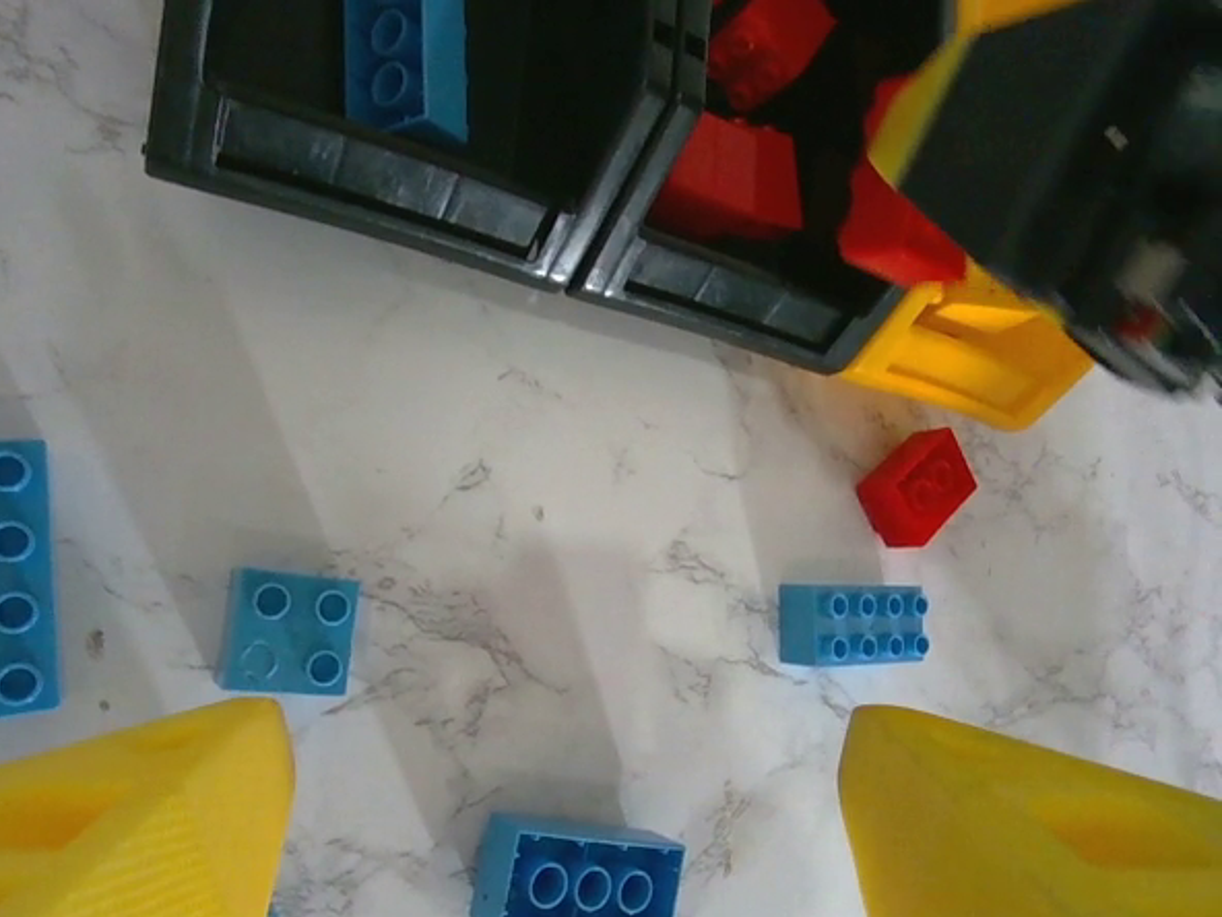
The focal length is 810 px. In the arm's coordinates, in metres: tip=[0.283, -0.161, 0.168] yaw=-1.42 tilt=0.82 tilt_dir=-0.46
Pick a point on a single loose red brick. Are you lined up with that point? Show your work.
Single loose red brick: at (917, 488)
Spot straight below the gripper: (296, 656)
Error right in the picture: about 0.251 m
Error up in the picture: about 0.063 m
Picture right, in the arm's axes = (cos(yaw), sin(yaw)) = (cos(-1.42), sin(-1.42)) = (0.150, -0.989)
Picture up, in the arm's axes = (-sin(yaw), cos(yaw)) = (0.989, 0.150)
Move = error right * picture right + error up * picture up = 0.251 * (0.150, -0.989) + 0.063 * (0.989, 0.150) = (0.100, -0.239) m
Target = tip + move = (0.283, -0.161) + (0.100, -0.239) = (0.383, -0.400) m
Length of the move = sqrt(0.100^2 + (-0.239)^2) = 0.259 m
Lined up (within 0.02 m)? 0.259 >= 0.02, so no
